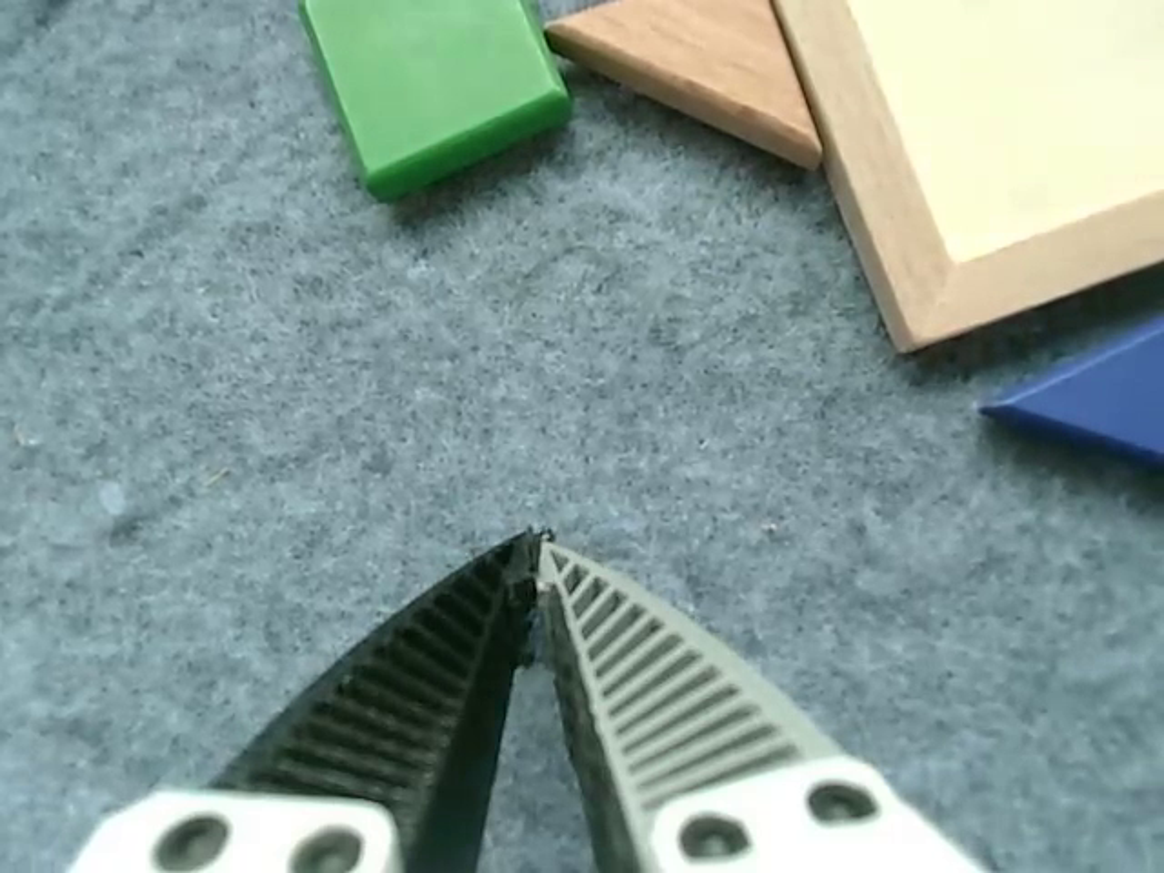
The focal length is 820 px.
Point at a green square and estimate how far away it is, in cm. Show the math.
Position in the image: (442, 82)
Endpoints: (336, 103), (539, 29)
Size in the image = √((539 - 336)² + (103 - 29)²) = 216 px
Physical size ≈ 3.4 cm
Depth = focal length × physical size / size in the image = 820 × 3.4 / 216 = 12.9 cm
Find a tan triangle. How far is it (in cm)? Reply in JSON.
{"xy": [713, 59], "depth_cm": 12.6}
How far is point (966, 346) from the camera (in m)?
0.129
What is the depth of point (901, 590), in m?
0.128
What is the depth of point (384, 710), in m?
0.092
